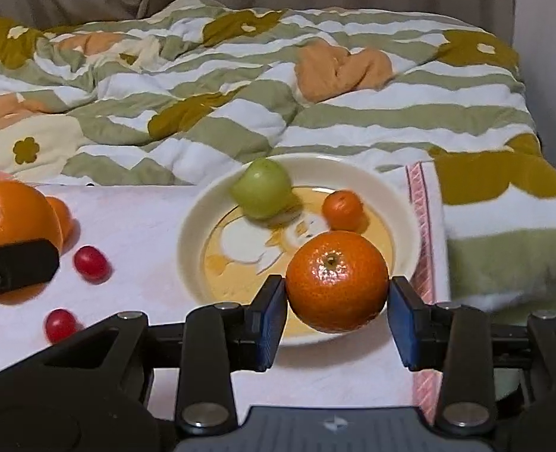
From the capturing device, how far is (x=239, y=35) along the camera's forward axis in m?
1.182

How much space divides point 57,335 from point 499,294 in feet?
1.576

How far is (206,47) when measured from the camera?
3.809ft

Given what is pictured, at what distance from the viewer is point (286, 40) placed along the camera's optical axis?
1.071m

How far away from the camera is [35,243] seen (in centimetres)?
14.9

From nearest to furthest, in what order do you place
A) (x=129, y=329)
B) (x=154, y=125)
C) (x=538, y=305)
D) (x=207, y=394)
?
(x=207, y=394) → (x=129, y=329) → (x=538, y=305) → (x=154, y=125)

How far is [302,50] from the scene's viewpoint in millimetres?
954

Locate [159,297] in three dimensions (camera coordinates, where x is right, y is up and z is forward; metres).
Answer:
(-0.102, -0.062, 0.368)

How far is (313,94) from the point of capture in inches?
34.86

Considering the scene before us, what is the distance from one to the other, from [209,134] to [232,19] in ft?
2.037

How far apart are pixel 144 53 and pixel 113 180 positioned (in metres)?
0.520

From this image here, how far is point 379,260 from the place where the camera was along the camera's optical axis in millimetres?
137

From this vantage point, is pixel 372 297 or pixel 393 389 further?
pixel 393 389

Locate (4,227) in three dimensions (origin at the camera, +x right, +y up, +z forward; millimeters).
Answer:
(-117, -4, 164)

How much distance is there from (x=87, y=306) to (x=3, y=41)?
3.724 feet

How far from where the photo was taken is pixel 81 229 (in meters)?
0.436

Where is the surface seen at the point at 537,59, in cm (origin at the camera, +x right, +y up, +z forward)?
(69.5, 44.2, 99.2)

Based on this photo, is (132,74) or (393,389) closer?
(393,389)

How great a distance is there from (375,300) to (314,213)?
27.3 centimetres

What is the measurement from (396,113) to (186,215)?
0.576 meters

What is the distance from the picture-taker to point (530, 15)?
994mm

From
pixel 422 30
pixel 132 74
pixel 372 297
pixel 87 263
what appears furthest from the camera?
pixel 422 30
